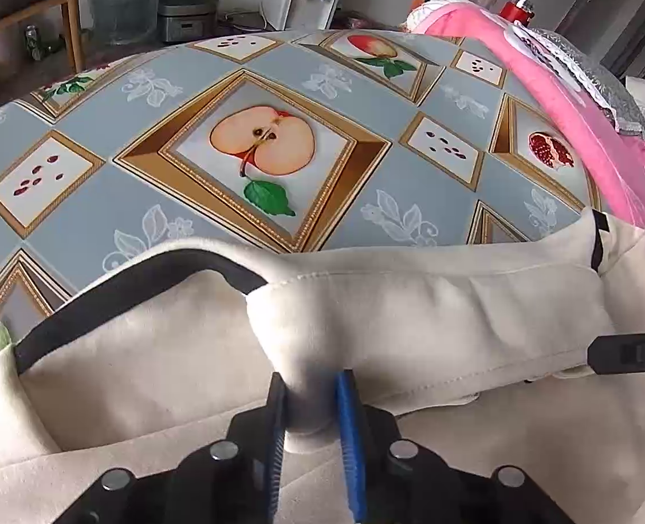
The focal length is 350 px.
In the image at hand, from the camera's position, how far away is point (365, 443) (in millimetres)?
77

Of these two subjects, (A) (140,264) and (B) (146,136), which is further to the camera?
(B) (146,136)

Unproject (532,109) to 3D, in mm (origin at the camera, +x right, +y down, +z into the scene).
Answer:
(246, -185, 334)

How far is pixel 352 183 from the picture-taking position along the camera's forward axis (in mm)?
213

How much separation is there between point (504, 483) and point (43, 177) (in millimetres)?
256

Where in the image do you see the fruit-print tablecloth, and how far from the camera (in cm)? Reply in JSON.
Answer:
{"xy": [89, 200], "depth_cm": 16.2}

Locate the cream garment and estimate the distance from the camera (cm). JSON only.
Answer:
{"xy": [192, 372], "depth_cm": 12.7}

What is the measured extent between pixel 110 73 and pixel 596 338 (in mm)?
379

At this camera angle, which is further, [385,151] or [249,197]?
[385,151]

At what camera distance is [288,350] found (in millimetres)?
113

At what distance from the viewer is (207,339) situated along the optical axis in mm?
134

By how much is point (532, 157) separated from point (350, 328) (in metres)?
0.291

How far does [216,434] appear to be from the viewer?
0.110 meters

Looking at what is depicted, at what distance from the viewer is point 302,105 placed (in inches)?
9.57

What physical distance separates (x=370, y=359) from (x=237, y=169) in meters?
0.133

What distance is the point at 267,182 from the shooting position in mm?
196

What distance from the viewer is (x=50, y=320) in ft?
0.380

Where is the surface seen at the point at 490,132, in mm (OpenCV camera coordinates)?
(164, -130, 301)

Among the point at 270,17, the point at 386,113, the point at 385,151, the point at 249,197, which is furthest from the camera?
the point at 270,17
